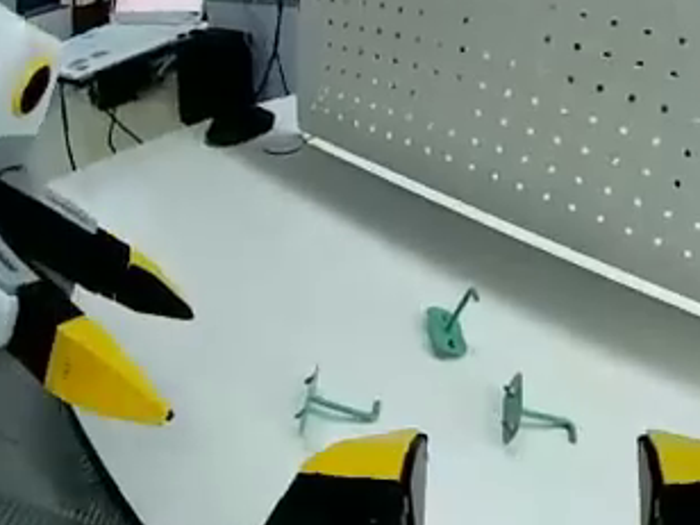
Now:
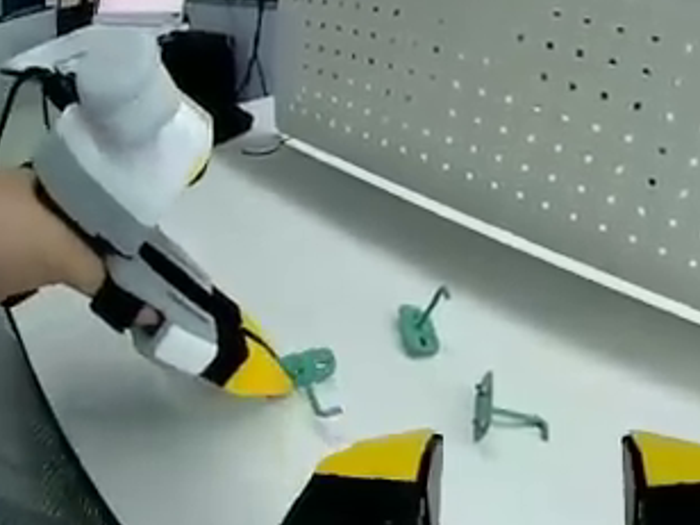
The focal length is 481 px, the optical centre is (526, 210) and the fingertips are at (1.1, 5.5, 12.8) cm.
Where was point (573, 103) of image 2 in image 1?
[600, 105]
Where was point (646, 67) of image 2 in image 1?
[674, 69]
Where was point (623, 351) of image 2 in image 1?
[649, 353]
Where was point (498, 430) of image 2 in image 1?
[527, 432]
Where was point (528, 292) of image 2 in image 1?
[555, 294]
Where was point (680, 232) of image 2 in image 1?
out of view
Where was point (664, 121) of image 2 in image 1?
[690, 124]
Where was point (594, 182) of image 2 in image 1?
[620, 185]
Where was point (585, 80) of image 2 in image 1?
[612, 82]
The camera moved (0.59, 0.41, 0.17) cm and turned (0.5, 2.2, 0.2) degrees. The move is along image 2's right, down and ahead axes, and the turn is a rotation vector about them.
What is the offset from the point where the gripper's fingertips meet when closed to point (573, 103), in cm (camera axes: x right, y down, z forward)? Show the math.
Same point in image 1: (600, 105)
Lens distortion: small
Without the rotation = (600, 105) rotated by (-0.5, -2.2, -0.2) degrees = (581, 110)
Disparity in x = 581 − 573 = 8 px, too small to triangulate
Depth by eye ≈ 35.8 cm
Right of the camera ≈ 3.6 cm
Down from the camera ≈ -8.1 cm
From the fingertips = (right, down, depth) − fingertips = (3.6, -8.1, 35.8) − (1.1, 5.5, 12.8) = (2.5, -13.6, 23.0) cm
If I closed now, would that point be between the fingertips? no
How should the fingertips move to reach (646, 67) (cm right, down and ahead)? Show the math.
Same point in image 1: (674, 69)
Lens distortion: small
Without the rotation = (674, 69) rotated by (-0.5, -2.2, -0.2) degrees = (653, 75)
Disparity in y = 75 − 67 = 8 px, too small to triangulate
Depth by eye ≈ 32.3 cm
Right of the camera ≈ 8.5 cm
Down from the camera ≈ -10.2 cm
From the fingertips = (right, down, depth) − fingertips = (8.5, -10.2, 32.3) − (1.1, 5.5, 12.8) = (7.4, -15.7, 19.5) cm
If I closed now, would that point be between the fingertips? no
